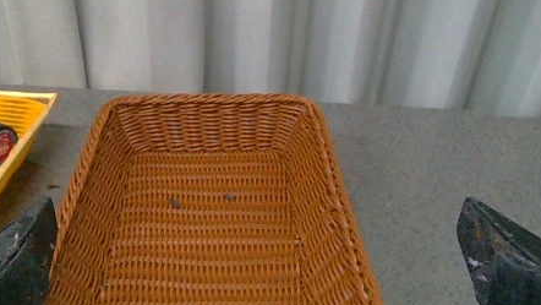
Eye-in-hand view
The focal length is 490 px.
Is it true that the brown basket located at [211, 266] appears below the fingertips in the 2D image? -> yes
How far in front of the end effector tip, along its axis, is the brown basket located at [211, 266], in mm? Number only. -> 213
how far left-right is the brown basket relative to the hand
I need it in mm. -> 5 to the left
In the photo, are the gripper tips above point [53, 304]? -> yes
